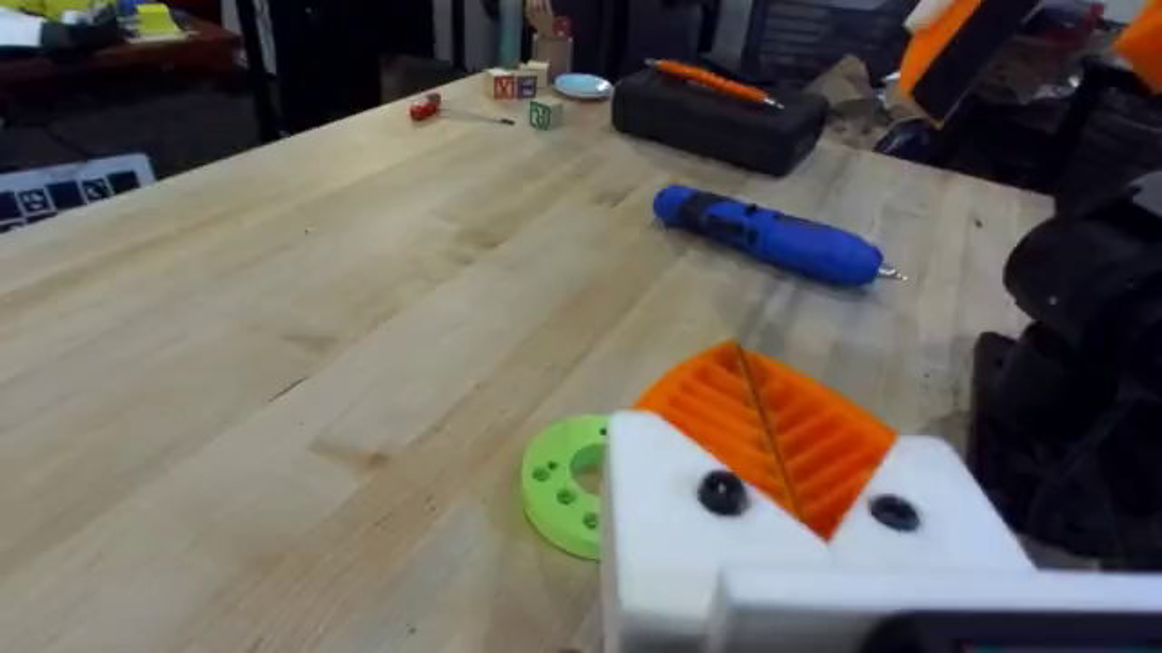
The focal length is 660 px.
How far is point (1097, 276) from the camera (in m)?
0.33
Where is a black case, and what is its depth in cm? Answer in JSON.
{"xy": [716, 111], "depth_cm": 75.2}
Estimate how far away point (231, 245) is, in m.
0.54
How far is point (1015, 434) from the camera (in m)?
0.40
